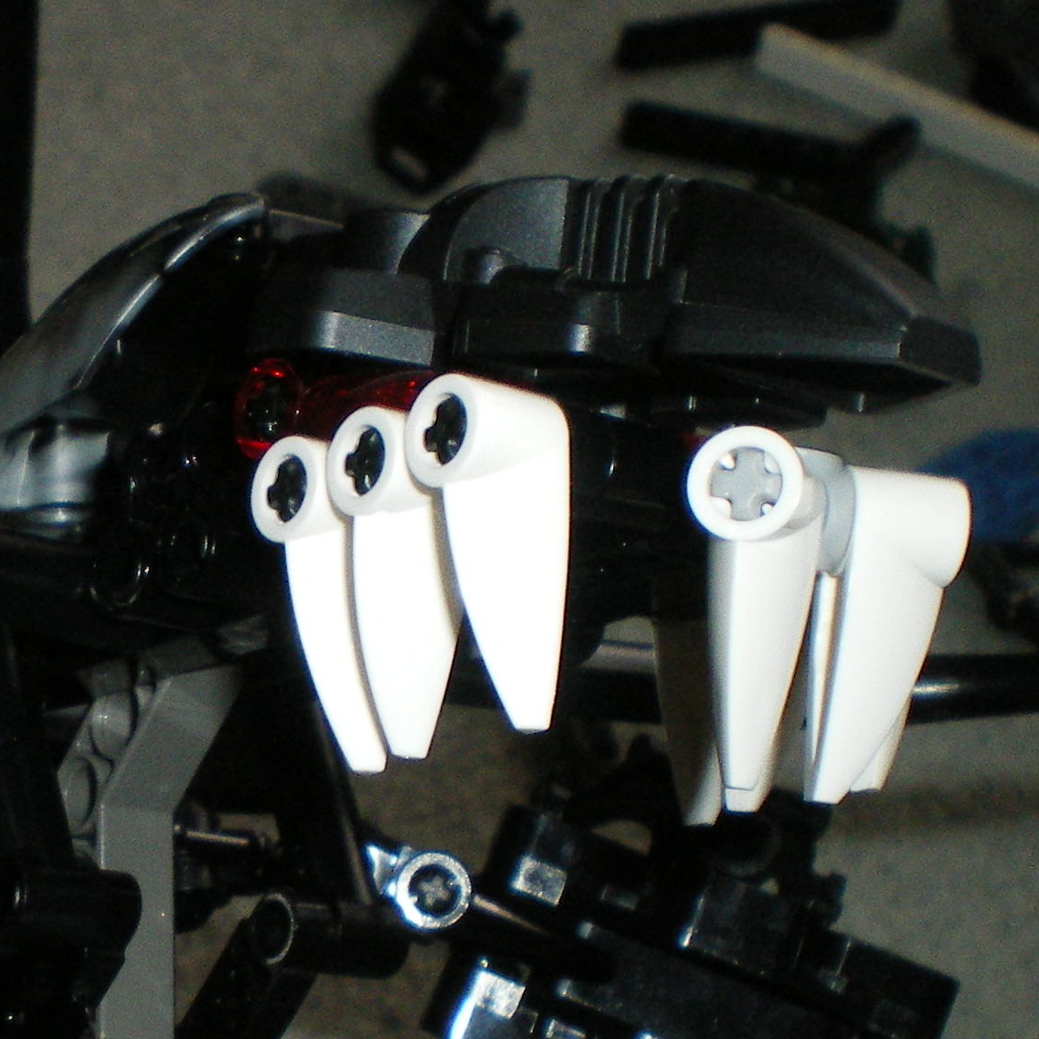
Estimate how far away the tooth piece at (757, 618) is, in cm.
20.4
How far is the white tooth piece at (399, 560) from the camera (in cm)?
21.4
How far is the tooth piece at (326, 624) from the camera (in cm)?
21.9
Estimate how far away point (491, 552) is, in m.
0.204
